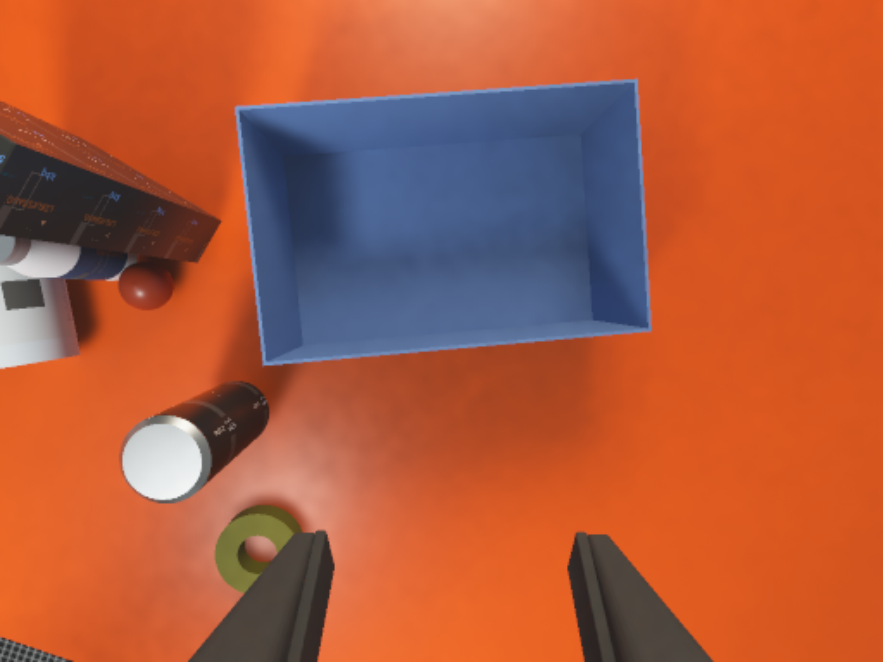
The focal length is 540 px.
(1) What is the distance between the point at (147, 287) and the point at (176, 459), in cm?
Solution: ~15 centimeters
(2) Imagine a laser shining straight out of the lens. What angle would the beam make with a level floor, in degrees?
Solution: ~85 deg
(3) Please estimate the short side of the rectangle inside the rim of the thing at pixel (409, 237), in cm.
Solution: ~15 centimeters
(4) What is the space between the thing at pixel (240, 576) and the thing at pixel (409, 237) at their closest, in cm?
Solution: ~14 centimeters
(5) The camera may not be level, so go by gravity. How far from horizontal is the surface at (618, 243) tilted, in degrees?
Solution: ~90 deg
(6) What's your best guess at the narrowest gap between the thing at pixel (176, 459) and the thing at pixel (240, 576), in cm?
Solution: ~5 centimeters
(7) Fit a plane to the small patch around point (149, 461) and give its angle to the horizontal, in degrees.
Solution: ~0 deg
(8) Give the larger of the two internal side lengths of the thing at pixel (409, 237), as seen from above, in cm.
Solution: ~24 centimeters
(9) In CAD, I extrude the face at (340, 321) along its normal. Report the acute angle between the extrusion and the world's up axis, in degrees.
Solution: ~0 deg
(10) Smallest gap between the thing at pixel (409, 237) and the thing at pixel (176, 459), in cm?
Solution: ~5 centimeters
